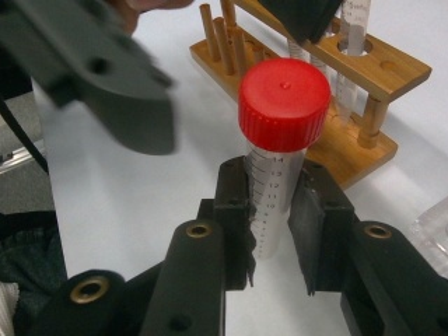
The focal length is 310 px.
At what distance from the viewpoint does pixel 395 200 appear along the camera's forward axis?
0.218m

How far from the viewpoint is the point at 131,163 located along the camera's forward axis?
11.15 inches

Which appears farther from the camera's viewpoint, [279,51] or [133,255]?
[279,51]

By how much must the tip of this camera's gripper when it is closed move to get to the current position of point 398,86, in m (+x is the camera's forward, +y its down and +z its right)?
(0.056, -0.053, 0.085)

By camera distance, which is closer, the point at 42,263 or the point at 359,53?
the point at 359,53

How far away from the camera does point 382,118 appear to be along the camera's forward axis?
20.6 cm

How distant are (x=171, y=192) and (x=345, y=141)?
0.482ft

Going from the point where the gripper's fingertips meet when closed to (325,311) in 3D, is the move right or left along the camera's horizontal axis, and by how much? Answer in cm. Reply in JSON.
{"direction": "right", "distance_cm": 4.8}

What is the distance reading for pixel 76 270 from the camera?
0.228 metres

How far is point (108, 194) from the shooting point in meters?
0.266

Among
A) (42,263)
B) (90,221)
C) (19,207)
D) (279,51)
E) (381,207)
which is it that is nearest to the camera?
(381,207)

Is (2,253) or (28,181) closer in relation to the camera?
(2,253)

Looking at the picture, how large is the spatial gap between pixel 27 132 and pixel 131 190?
1402mm

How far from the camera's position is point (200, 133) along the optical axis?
29.1 cm

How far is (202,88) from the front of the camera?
331 mm

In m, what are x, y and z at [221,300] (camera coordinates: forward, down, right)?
(0.052, 0.022, 0.000)

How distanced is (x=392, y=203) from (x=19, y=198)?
4.323ft

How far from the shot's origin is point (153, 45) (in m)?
0.400

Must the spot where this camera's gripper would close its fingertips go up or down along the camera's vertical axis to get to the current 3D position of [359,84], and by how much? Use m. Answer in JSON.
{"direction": "up", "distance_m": 0.058}

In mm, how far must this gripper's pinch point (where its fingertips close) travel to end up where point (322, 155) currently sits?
138

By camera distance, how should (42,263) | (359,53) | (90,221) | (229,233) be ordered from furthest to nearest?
(42,263), (90,221), (359,53), (229,233)

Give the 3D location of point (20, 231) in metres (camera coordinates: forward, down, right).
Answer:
(0.371, 0.075, -0.240)

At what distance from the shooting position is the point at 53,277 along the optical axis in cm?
30.1

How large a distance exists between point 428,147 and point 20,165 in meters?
1.444

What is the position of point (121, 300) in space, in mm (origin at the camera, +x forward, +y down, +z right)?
(57, 24, -19)

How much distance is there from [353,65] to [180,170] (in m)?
0.160

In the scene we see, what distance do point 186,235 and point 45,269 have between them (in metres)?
0.302
